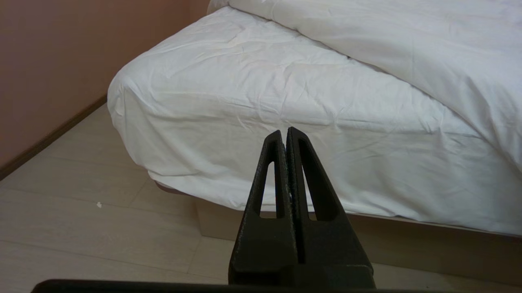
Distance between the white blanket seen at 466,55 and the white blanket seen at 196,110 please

I get 20.7 inches.

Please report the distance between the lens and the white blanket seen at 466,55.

Estimated at 19.4 inches.

